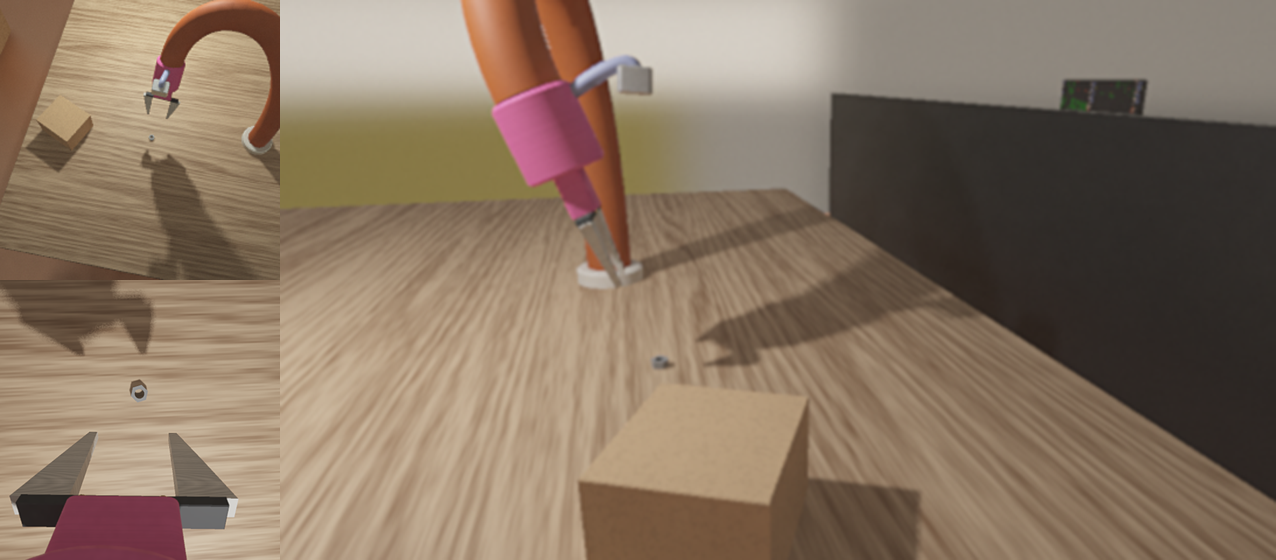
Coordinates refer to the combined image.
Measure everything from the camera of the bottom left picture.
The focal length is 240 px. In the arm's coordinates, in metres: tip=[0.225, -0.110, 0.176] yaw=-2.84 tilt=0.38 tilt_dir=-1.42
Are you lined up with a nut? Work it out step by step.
Nut: at (143, 389)
Where the gripper would land: (133, 423)
Offset right in the image ≈ 0.009 m
Offset up in the image ≈ 0.037 m
Image right, in the arm's axes = (cos(yaw), sin(yaw)) = (cos(-2.84), sin(-2.84)) = (-0.955, -0.297)
Image up, in the arm's axes = (-sin(yaw), cos(yaw)) = (0.297, -0.955)
Move = offset right × image right + offset up × image up = 0.009 × (-0.955, -0.297) + 0.037 × (0.297, -0.955) = (0.002, -0.038) m
Goal = tip + move = (0.225, -0.110) + (0.002, -0.038) = (0.227, -0.148) m
Length of the move = √(0.002² + (-0.038)²) = 0.038 m
Lined up (within 0.02 m)? 0.038 ≥ 0.02, so no
